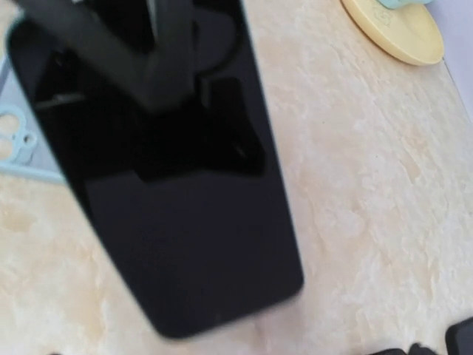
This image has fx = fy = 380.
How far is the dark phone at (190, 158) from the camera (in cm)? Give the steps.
True size ≈ 6.8 cm
Endpoints: (70, 186), (273, 139)
Size in pixels = √((273 − 70)² + (186 − 139)²) = 208 px
Distance from the camera = focal length × true size ÷ size in pixels = 380 × 6.8 ÷ 208 = 12.4 cm
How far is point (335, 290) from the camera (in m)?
0.28
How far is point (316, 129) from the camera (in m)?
0.34
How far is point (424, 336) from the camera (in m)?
0.30
